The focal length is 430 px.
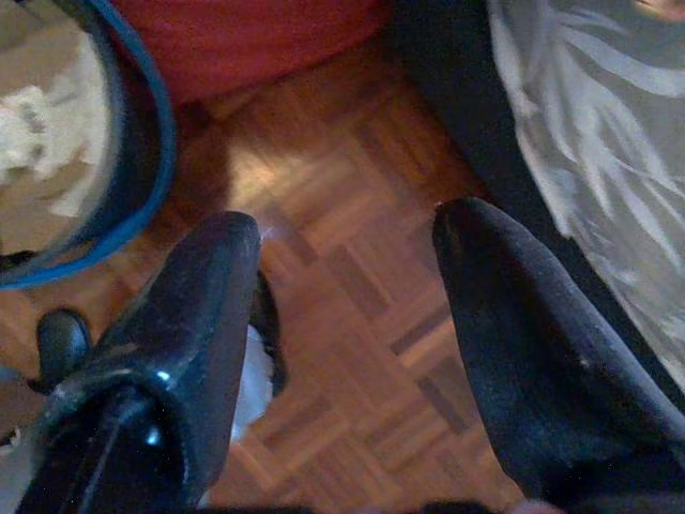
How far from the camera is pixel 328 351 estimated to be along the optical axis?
0.679 meters

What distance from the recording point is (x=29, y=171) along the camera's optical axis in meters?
0.453

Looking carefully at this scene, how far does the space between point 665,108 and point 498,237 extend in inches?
12.26

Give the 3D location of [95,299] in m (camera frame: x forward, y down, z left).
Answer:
(0.628, 0.065, 0.357)

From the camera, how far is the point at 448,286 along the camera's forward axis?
9.5 cm

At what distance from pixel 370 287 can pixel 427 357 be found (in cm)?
15.0

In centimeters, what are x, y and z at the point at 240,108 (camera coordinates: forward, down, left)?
(60.9, -20.6, 14.2)

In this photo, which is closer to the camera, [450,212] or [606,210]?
[450,212]

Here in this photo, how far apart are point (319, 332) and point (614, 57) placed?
50.8 centimetres

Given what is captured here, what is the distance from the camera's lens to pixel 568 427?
5.8 centimetres

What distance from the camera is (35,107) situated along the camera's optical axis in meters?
0.452

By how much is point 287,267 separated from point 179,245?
22.72 inches

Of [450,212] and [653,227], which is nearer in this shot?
[450,212]

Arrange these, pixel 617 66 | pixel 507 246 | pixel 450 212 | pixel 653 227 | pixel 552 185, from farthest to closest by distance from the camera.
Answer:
pixel 552 185, pixel 653 227, pixel 617 66, pixel 450 212, pixel 507 246

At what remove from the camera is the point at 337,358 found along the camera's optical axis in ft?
2.240

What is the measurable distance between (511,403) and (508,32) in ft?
1.258

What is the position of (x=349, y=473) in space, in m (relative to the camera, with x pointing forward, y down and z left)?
(0.713, 0.362, -0.014)

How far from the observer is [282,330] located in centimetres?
66.5

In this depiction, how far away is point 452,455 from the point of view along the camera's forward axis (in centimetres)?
72.2

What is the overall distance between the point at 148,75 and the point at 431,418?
630 millimetres

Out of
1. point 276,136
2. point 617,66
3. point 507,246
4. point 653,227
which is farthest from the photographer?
point 276,136

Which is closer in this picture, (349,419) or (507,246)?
(507,246)

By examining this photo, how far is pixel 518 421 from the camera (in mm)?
65
